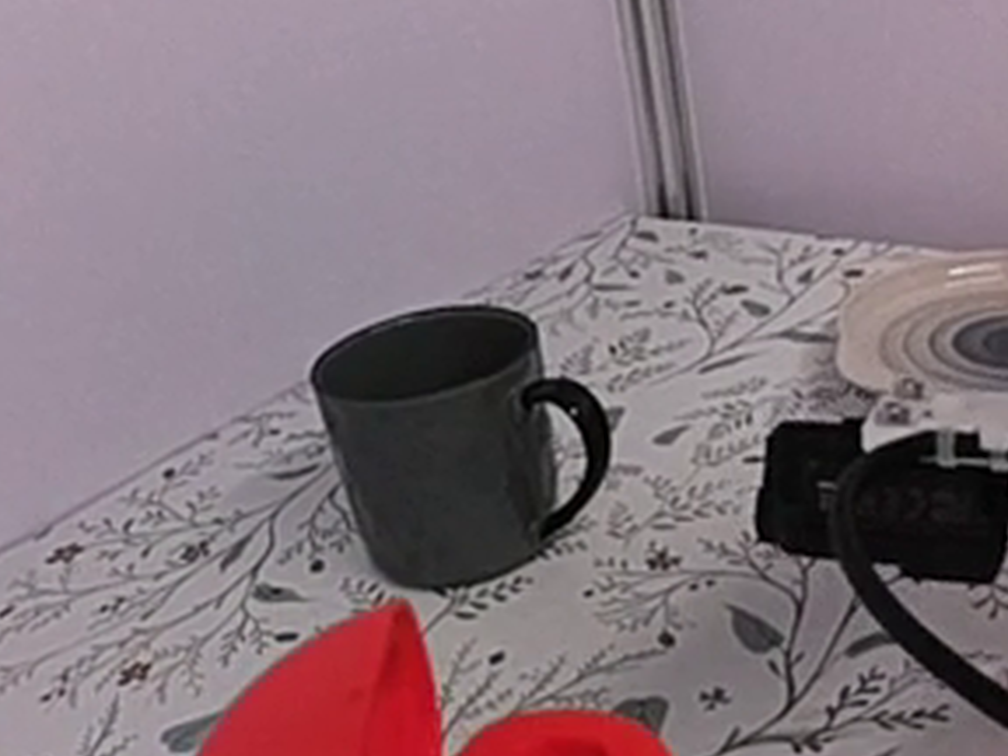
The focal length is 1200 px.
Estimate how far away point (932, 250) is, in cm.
77.8
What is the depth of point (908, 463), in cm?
22.1
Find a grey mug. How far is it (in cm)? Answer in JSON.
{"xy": [439, 400], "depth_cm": 42.2}
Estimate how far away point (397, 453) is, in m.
0.436
